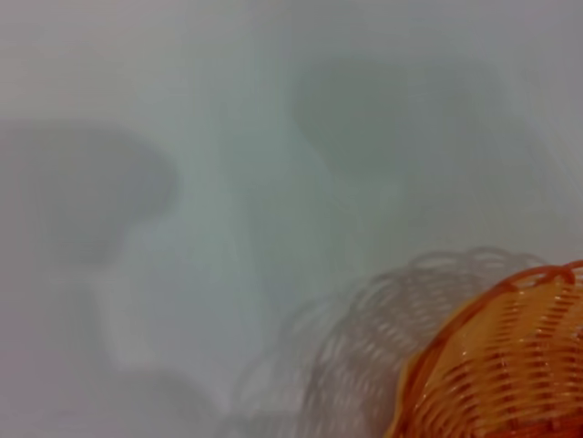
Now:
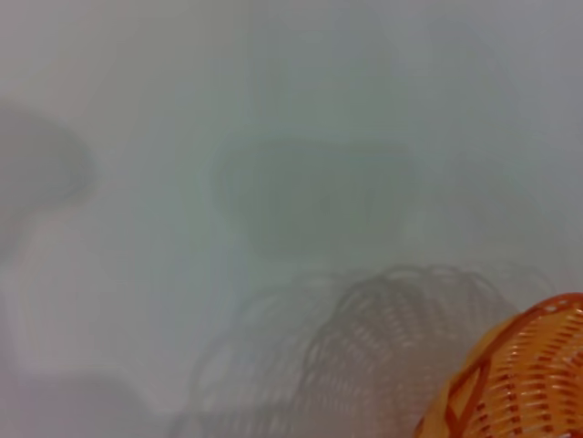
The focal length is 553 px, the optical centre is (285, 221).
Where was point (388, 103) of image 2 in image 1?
out of view
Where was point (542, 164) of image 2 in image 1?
out of view
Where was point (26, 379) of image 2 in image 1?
[254, 160]
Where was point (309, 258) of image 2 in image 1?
[438, 57]
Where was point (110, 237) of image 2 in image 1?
[283, 56]
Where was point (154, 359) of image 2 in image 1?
[335, 143]
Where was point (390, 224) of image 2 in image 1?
[503, 19]
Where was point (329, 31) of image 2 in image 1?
out of view
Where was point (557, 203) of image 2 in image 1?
out of view
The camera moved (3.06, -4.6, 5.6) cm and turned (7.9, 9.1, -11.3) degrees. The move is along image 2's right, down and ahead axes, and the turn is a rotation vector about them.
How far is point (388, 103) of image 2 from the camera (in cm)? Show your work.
Same point in image 1: out of view, so can't triangulate
Estimated depth ≈ 28.8 cm
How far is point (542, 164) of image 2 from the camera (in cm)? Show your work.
Same point in image 1: out of view, so can't triangulate
Estimated depth ≈ 36.4 cm
